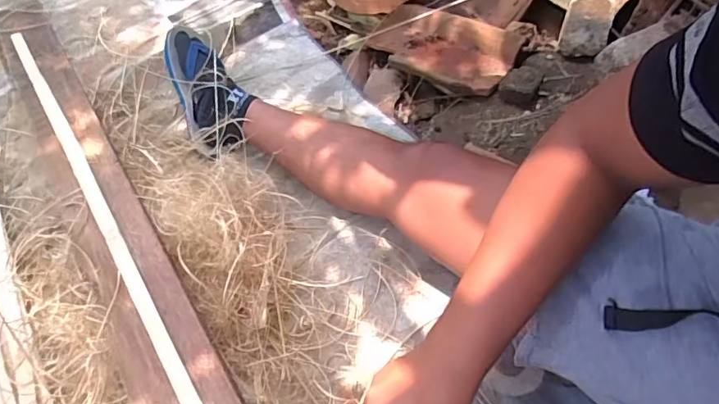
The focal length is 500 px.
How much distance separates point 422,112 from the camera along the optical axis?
92.9cm

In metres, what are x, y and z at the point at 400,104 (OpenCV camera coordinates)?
(0.072, -0.183, 0.937)

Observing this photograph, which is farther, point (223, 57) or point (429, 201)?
point (223, 57)

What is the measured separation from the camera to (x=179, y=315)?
59.7 cm

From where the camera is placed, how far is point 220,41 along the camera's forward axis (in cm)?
99.9

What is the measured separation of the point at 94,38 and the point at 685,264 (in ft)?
3.590

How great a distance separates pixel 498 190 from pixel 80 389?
1.875 feet

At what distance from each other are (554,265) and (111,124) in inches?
30.57

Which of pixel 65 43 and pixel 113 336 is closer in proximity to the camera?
pixel 113 336

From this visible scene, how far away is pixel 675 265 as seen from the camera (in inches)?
19.41

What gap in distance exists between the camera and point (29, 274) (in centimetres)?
69.5

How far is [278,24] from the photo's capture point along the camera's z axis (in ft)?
3.472

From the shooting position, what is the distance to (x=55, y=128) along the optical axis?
78.5 centimetres

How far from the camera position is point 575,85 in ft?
3.058

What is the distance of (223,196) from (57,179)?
0.887 ft

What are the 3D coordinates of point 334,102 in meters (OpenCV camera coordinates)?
(-0.053, -0.196, 0.971)

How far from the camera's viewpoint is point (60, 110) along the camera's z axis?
812mm

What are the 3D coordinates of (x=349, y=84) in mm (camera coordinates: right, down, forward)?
(-23, -230, 973)

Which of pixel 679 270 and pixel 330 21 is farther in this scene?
pixel 330 21

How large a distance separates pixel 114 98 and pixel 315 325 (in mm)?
590

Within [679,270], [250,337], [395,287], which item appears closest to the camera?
[679,270]

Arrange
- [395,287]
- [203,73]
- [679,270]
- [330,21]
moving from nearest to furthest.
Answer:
[679,270] < [395,287] < [203,73] < [330,21]

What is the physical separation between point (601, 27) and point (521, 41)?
13.2 cm
